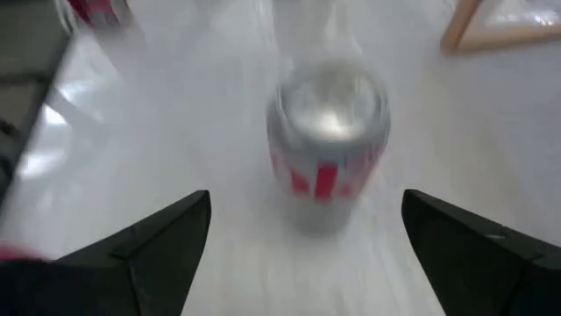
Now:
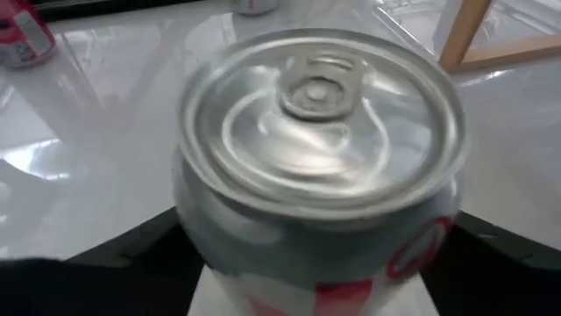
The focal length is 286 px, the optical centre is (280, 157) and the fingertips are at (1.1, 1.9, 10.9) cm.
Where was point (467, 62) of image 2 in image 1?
[463, 45]
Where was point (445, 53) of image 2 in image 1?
[445, 36]
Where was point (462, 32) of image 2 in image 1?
[459, 22]
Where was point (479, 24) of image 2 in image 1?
[471, 15]
